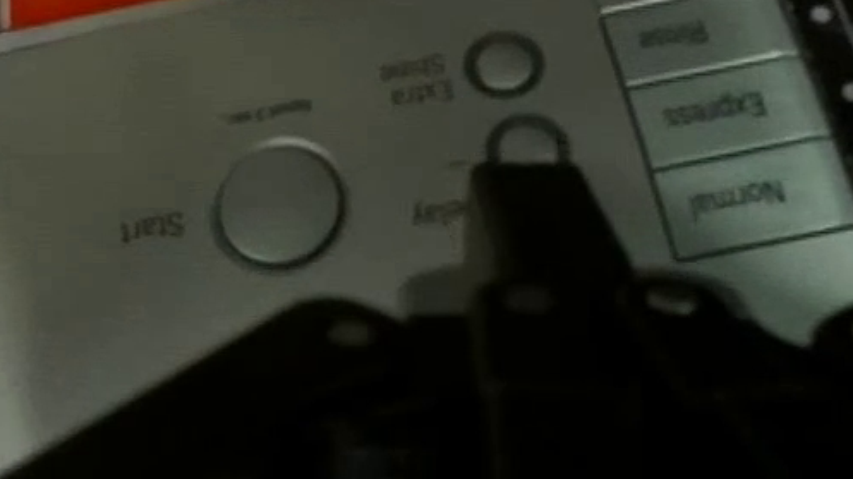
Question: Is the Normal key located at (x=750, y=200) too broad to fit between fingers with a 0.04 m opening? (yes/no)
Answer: no

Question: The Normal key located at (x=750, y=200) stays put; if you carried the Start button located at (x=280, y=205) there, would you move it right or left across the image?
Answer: right

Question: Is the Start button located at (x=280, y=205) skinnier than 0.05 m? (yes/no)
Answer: yes

